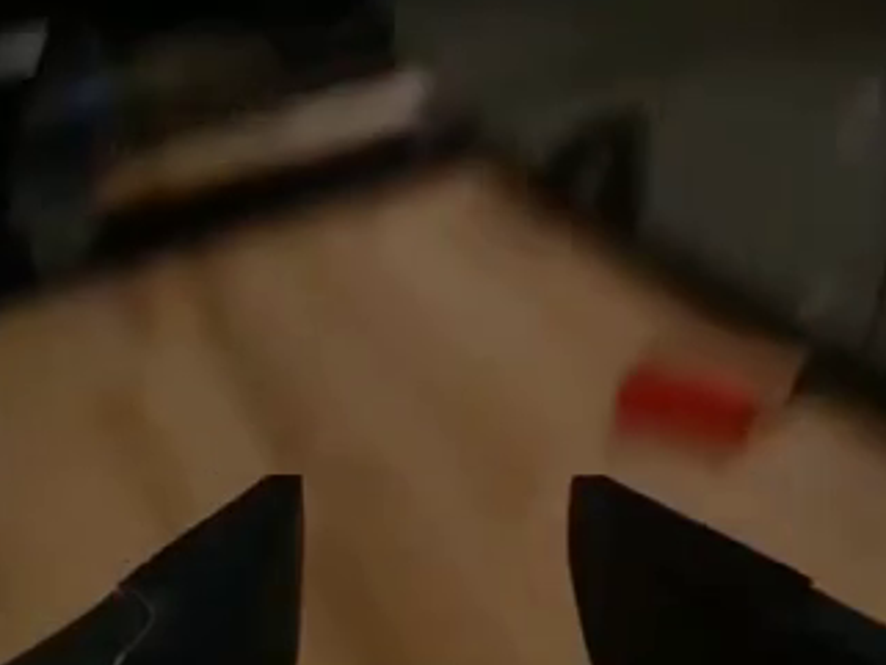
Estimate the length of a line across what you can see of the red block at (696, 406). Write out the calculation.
Physical span ≈ 6.3 cm
Edges: (620, 394), (756, 416)
Span in pixels = √((756 − 620)² + (416 − 394)²) = 138 px
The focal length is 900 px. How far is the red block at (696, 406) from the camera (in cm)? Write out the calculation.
Distance from the camera = focal length × physical span ÷ span in pixels = 900 × 6.3 ÷ 138 = 41.1 cm
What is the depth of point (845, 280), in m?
2.05
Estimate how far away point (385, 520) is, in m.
0.41
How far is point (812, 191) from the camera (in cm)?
239.7
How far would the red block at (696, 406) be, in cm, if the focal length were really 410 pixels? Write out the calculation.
Distance from the camera = focal length × physical span ÷ span in pixels = 410 × 6.3 ÷ 138 = 18.7 cm
